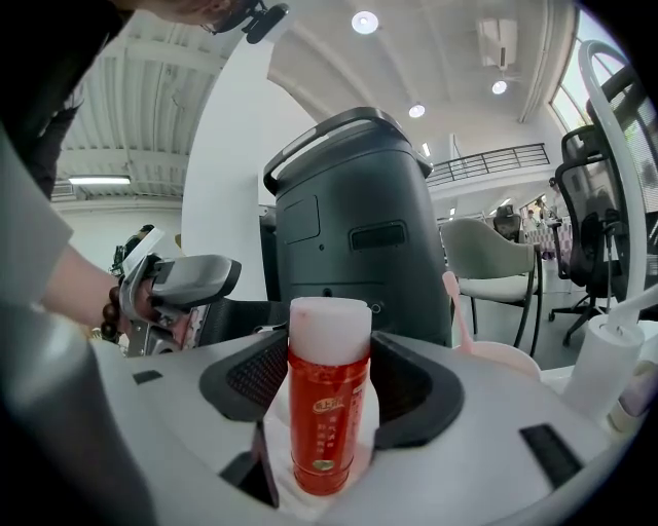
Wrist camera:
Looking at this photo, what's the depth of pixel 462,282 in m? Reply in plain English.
Estimated at 0.708 metres.
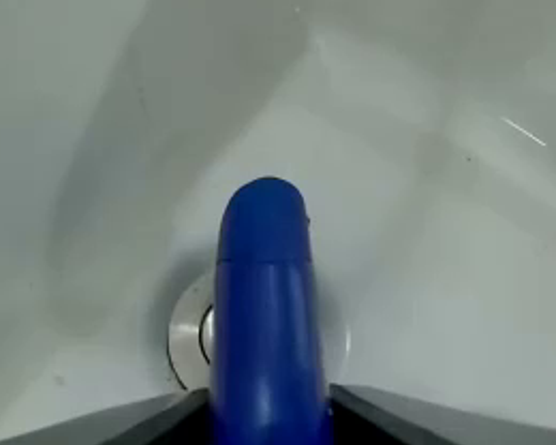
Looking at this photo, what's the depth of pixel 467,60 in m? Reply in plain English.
Estimated at 0.154 metres.
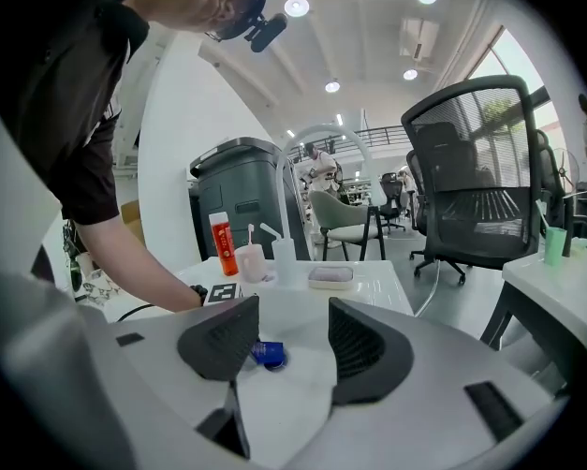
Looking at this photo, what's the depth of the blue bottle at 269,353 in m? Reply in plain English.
Estimated at 0.276 metres.
